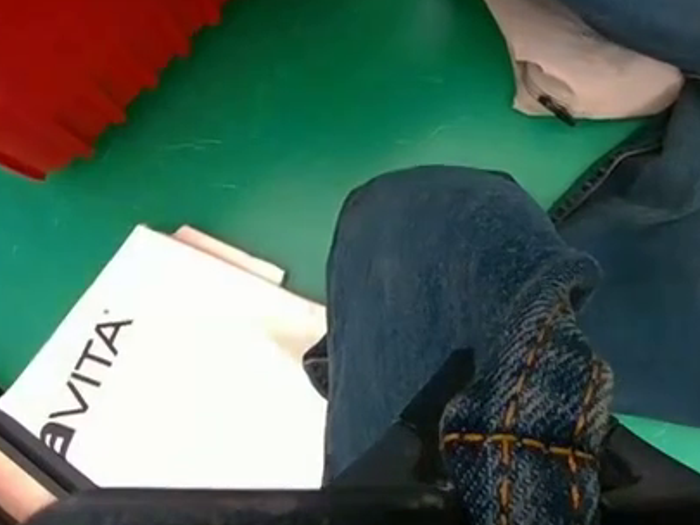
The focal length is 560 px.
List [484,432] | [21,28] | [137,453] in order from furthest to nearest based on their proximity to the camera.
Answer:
1. [137,453]
2. [21,28]
3. [484,432]

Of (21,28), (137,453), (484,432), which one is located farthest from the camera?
(137,453)

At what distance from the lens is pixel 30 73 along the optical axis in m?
0.302

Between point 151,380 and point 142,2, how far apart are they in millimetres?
229

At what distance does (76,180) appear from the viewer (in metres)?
0.414

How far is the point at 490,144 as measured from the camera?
0.413m

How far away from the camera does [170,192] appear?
0.412 m

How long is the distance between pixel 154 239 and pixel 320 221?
0.367 ft

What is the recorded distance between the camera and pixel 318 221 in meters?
0.409

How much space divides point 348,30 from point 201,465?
12.77 inches

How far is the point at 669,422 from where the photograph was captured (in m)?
0.385

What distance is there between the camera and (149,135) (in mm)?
416

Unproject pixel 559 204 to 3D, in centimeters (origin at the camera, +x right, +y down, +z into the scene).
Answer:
(15.7, -4.3, 40.3)

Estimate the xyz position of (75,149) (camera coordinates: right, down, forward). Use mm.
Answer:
(-182, -76, 401)

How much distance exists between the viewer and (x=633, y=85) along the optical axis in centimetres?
39.3

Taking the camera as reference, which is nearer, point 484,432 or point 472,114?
point 484,432

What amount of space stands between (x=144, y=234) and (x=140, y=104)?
9.5 cm

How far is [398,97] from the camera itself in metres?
0.417

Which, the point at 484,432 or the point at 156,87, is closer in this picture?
the point at 484,432

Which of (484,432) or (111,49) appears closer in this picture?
(484,432)

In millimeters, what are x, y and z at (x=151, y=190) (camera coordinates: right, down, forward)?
(-137, -50, 413)

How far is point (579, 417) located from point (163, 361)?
1.159 feet

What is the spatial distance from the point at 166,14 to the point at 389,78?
153 mm
